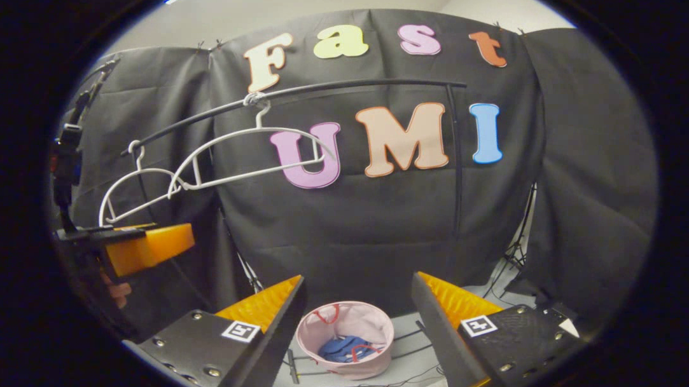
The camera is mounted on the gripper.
what is distance of the spot at (215, 69) to the camera
Answer in inches. Leave out the unit.
27.4

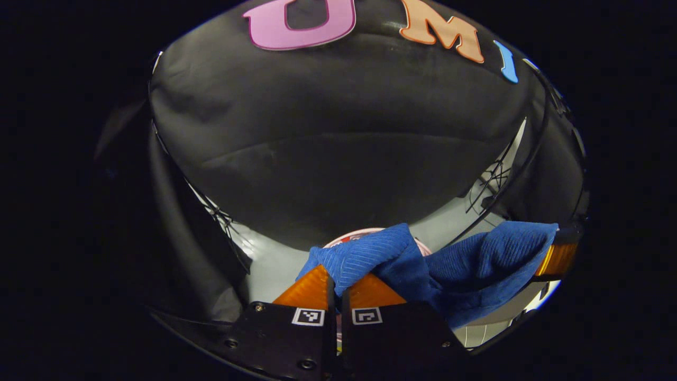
what is distance of the spot at (345, 186) to the camera
Answer in inches. Leave out the unit.
22.3

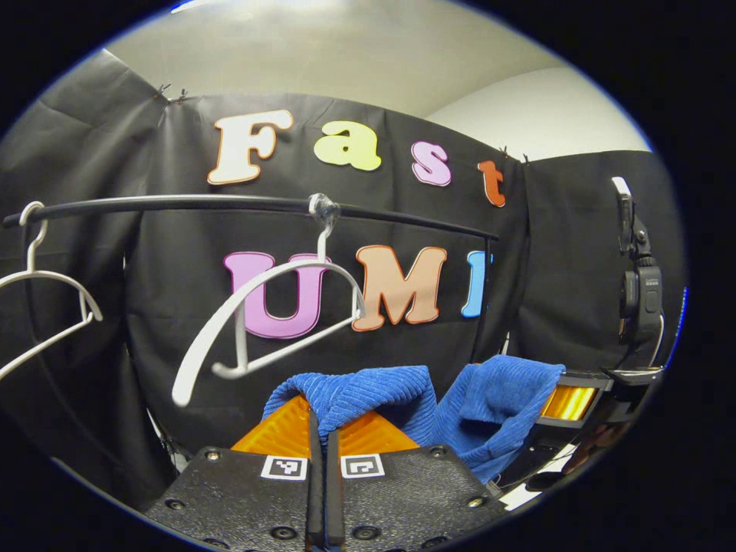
what is distance of the blue cloth located at (368, 395) to the camera
Answer in inches. Leave out the unit.
4.3

